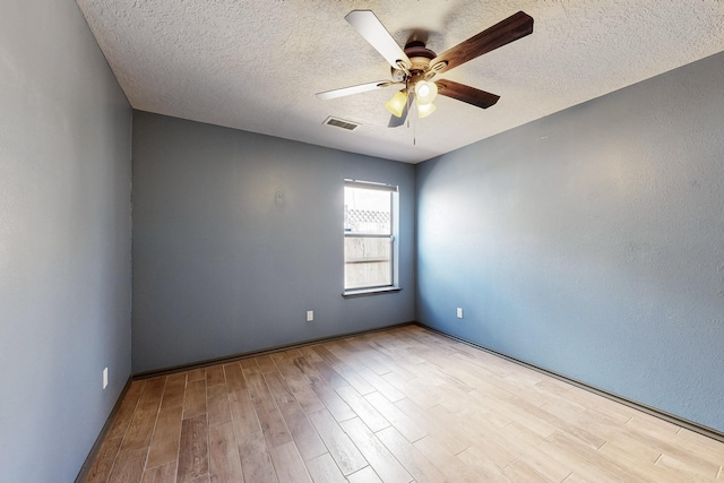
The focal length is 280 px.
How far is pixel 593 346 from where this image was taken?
2.34m

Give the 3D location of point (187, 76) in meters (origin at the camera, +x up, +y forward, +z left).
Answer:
(1.21, 2.03, 1.28)

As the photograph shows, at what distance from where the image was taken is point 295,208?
3281 millimetres

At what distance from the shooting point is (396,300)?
4.05 metres

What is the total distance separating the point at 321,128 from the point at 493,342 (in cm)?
301

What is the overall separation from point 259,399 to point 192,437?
0.50 metres

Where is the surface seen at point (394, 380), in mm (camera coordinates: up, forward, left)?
(-1259, 2514, -292)

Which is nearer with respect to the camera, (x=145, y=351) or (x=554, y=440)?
(x=554, y=440)

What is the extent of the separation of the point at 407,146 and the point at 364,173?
0.67m

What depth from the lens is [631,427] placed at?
1893 mm

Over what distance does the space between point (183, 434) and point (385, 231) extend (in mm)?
3102

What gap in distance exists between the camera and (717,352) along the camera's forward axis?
1796 mm

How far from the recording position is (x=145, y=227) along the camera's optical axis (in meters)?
2.56

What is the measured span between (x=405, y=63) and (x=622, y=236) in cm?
216

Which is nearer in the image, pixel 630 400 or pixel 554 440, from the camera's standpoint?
pixel 554 440

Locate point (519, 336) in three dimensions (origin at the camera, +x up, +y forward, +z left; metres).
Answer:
(-0.98, 2.87, -1.63)

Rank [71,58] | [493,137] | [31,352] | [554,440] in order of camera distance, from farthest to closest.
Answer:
[493,137]
[554,440]
[71,58]
[31,352]

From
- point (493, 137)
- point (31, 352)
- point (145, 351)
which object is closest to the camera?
point (31, 352)

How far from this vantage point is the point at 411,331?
152 inches

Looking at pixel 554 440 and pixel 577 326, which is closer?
pixel 554 440

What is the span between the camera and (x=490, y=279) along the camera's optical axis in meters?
3.18

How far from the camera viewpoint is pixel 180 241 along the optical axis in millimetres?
2699

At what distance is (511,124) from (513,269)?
4.96 ft
